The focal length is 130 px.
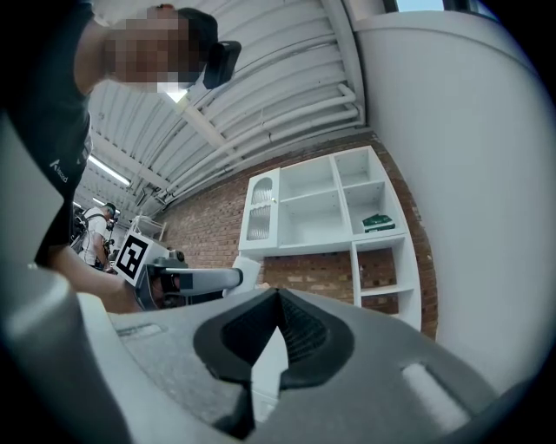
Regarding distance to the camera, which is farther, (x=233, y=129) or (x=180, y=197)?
(x=180, y=197)

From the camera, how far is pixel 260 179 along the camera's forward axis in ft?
3.694

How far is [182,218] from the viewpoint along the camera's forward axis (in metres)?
2.301

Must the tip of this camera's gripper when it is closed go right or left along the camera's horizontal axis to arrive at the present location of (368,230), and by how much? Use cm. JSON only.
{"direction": "right", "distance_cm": 48.8}

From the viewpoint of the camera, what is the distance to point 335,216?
0.967 meters

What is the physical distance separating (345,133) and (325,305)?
1956 mm

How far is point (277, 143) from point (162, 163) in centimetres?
260.1

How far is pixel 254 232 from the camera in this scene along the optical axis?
916mm

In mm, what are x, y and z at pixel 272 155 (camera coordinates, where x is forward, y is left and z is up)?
(1774, 83, 943)

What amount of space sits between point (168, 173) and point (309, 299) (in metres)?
3.750

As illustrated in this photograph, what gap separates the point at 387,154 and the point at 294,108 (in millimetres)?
1288

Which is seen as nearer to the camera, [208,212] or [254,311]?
[254,311]

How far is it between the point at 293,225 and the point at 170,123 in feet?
8.190

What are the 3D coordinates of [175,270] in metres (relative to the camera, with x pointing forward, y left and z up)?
(0.133, 0.127, -0.063)

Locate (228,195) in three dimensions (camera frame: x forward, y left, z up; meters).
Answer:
(1.859, 0.744, 0.377)

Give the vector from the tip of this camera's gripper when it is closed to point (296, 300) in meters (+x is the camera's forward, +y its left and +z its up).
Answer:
(-0.019, -0.021, -0.006)

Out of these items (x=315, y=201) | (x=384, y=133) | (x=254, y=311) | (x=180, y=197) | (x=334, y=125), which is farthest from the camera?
(x=180, y=197)

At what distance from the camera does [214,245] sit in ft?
5.074

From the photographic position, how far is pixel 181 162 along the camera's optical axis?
7.313ft

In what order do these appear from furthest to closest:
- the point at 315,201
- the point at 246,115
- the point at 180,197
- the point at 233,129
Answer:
the point at 180,197, the point at 233,129, the point at 246,115, the point at 315,201

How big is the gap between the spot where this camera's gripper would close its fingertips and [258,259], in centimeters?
112.2

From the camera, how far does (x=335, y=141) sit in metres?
1.408

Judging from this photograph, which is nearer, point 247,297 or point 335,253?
point 247,297

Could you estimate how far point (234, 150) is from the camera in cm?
184.6

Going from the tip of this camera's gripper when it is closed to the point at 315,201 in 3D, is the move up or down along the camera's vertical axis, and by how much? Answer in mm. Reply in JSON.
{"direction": "up", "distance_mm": 190}

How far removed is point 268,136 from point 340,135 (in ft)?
3.061

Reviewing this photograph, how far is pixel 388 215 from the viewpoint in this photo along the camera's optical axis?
674 mm
